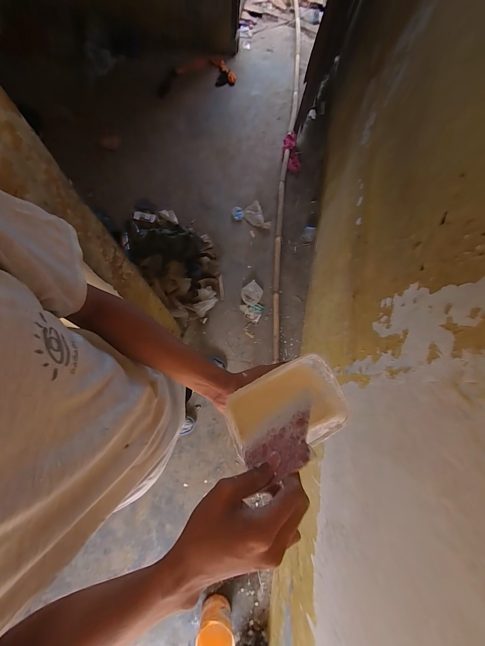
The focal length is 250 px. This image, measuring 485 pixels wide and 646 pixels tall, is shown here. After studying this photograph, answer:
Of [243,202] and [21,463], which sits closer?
[21,463]

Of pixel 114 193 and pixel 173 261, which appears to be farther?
pixel 114 193

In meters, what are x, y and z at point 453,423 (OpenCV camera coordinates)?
(0.386, 0.184, 0.464)

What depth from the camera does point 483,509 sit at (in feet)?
1.271

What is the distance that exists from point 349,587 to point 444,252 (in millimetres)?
875

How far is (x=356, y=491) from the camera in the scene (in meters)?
0.728

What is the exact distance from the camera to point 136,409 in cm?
35.4

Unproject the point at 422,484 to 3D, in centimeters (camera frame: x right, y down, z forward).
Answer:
(35.9, 32.1, 50.5)

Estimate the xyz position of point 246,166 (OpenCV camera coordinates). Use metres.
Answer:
(0.026, -1.046, 1.692)

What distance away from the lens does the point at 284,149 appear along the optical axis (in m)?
1.715

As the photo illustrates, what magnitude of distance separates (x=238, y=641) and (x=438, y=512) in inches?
53.34

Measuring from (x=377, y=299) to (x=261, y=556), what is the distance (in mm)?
752

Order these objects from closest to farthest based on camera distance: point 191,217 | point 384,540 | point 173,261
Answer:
point 384,540, point 173,261, point 191,217

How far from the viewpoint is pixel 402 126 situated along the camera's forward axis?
2.917 ft

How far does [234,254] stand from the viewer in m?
1.631

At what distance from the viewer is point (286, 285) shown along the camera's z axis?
1620 mm

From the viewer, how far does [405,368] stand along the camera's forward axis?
61.5 centimetres

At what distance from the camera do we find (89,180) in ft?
5.591

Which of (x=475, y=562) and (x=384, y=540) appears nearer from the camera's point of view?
(x=475, y=562)

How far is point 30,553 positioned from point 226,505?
16.2cm

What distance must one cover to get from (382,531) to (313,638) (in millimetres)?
549

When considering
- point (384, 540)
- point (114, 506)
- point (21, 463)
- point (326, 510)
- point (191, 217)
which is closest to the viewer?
point (21, 463)

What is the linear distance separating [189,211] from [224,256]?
1.202 feet
